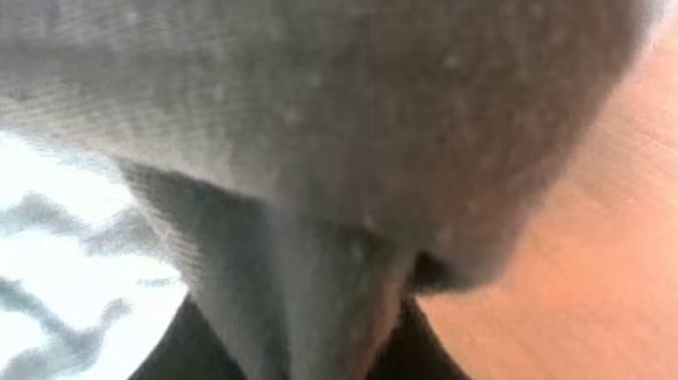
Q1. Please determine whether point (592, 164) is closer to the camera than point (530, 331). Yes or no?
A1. Yes

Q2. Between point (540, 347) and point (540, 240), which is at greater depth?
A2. Point (540, 347)

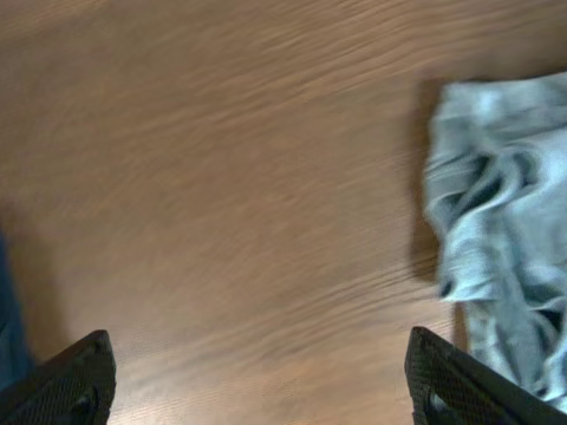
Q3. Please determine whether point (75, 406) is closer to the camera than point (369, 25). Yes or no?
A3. Yes

